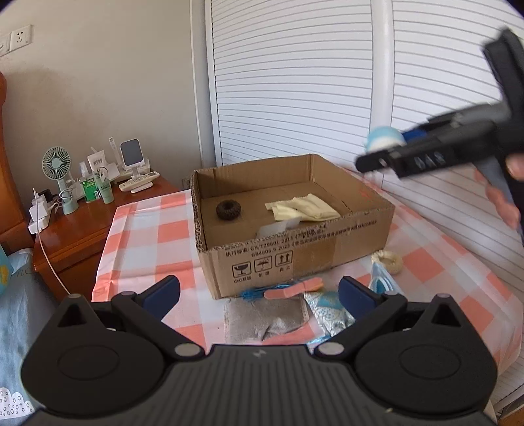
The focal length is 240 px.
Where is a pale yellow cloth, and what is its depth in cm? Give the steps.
Location: (308, 207)
Edges: (265, 206), (331, 207)
Apparent span = √((331 − 265)² + (207 − 206)²) = 66 px
Actual span ≈ 11.3 cm
Distance from the camera = focal length × actual span ÷ apparent span = 240 × 11.3 ÷ 66 = 41.1 cm
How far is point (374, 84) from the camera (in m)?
0.424
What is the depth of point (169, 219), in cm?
43.2
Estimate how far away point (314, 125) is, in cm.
64.3
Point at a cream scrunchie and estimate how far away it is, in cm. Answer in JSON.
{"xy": [393, 263], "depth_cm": 29.5}
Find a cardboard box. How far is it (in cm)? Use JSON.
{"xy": [237, 261], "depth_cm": 24.8}
